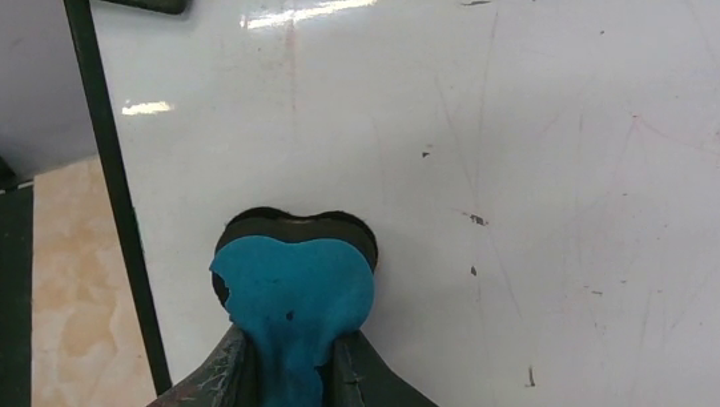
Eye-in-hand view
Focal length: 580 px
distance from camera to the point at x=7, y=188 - 344 millimeters
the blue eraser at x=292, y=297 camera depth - 122 millimeters
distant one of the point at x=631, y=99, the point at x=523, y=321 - the point at x=523, y=321
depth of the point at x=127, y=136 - 142 millimeters
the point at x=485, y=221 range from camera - 133 millimeters
